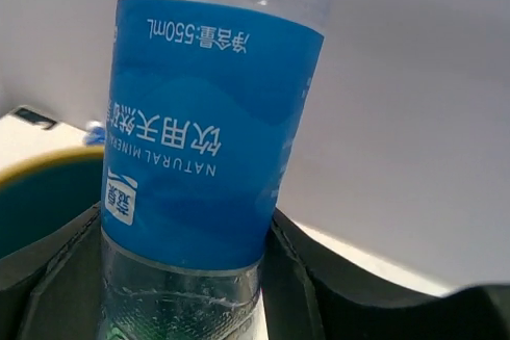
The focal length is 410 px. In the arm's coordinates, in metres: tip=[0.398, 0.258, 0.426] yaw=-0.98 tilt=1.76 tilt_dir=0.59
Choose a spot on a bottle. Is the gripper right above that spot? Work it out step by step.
Bottle: at (225, 2)
Where the gripper would land: (186, 210)
Error right in the image ≈ 0.008 m
Error up in the image ≈ -0.008 m, after correcting for the viewing angle (in raw pixels, the point is above the landing spot)
Image right, in the arm's axes = (cos(yaw), sin(yaw)) = (cos(-0.98), sin(-0.98)) = (0.557, -0.830)
Image up, in the arm's axes = (-sin(yaw), cos(yaw)) = (0.830, 0.557)
Move = error right × image right + error up × image up = 0.008 × (0.557, -0.830) + (-0.008) × (0.830, 0.557) = (-0.002, -0.011) m
Target = tip + move = (0.398, 0.258) + (-0.002, -0.011) = (0.396, 0.247) m
Length of the move = √((-0.002)² + (-0.011)²) = 0.011 m
Lined up (within 0.02 m)? 0.011 < 0.02, so yes
